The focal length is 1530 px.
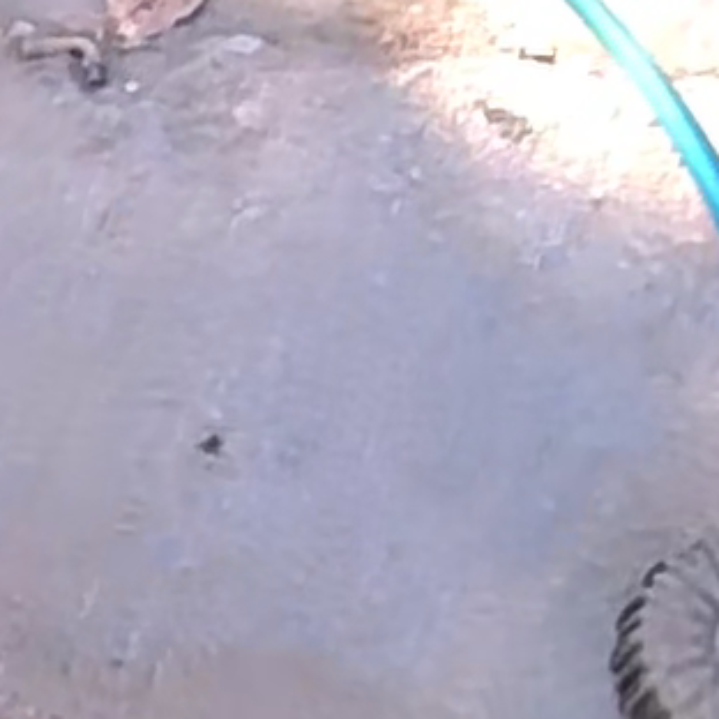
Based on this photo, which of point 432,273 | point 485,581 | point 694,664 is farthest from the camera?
point 432,273

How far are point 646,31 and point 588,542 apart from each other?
0.708ft

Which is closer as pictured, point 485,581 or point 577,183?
point 485,581

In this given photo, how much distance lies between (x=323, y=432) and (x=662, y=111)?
0.182m

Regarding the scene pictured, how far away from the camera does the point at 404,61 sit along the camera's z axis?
591 mm

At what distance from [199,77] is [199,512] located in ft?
0.586

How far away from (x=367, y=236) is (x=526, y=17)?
0.398 ft

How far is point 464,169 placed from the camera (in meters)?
0.554

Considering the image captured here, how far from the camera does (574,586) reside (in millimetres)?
488

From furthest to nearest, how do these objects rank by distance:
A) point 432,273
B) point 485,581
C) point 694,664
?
point 432,273, point 485,581, point 694,664

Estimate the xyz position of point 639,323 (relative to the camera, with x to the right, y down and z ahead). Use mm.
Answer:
(96, -12, 526)

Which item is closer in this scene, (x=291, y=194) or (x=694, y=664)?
(x=694, y=664)

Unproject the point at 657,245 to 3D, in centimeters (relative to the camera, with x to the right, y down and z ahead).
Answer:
(10.5, -4.0, 54.1)

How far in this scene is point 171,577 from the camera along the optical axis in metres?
0.491

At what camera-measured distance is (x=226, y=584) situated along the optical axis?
490 mm

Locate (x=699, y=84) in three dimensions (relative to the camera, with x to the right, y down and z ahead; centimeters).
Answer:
(12.9, -10.5, 58.0)

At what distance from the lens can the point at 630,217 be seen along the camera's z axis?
1.792 feet

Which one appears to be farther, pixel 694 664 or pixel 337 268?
pixel 337 268

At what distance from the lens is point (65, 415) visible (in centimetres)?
51.6

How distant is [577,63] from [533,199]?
0.236 ft

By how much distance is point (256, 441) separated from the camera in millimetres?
510

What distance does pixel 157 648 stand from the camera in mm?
483

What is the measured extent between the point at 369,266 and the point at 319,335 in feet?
0.106
